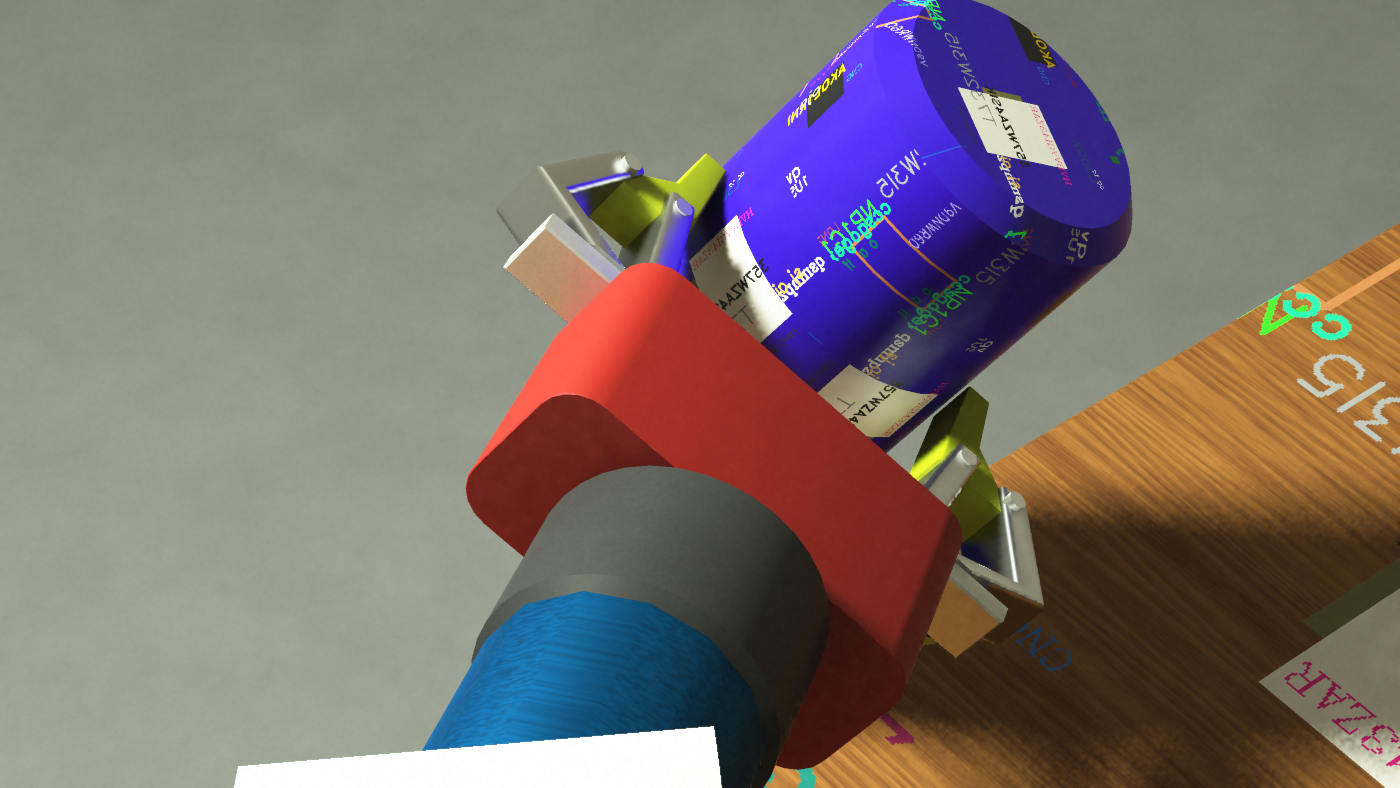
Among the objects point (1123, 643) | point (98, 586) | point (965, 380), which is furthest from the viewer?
point (98, 586)

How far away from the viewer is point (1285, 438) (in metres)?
0.864

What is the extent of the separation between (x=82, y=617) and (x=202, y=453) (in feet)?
0.417

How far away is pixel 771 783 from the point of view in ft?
2.577

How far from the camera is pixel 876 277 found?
70.1 cm

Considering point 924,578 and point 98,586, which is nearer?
point 924,578

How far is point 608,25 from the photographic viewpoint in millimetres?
1998

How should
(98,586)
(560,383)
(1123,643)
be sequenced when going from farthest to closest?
(98,586), (1123,643), (560,383)

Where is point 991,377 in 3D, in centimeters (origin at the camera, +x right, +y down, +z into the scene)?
(15.9, -0.9, 175.8)

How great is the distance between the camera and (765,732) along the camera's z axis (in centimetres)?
60.8

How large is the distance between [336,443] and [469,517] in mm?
95

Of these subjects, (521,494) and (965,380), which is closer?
(521,494)

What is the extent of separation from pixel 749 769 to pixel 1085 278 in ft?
0.541

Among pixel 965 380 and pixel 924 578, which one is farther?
pixel 965 380

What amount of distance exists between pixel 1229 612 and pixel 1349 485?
0.057 meters

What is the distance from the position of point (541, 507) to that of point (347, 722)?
0.969 metres

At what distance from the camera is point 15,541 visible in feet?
5.568

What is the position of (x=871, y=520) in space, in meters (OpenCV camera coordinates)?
(0.035, 0.026, 0.665)

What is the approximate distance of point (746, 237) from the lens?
2.357 ft

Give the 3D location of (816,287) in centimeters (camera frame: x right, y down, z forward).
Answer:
(2.6, -2.3, 70.8)

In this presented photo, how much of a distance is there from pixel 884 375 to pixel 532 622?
14.7 centimetres

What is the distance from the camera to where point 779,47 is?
1.975m

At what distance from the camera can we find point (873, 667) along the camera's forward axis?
0.647 metres
